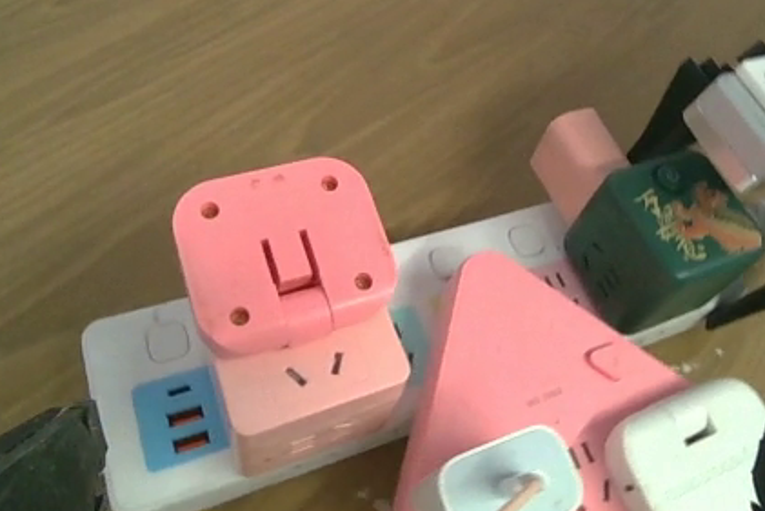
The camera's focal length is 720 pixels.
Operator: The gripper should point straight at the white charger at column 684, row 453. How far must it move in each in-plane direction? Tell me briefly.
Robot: Move 3.7 inches to the right and 4.8 inches down.
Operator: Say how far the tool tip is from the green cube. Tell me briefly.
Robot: 8.4 inches.
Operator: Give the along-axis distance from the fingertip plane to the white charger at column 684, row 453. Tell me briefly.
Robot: Around 4.7 inches to go.
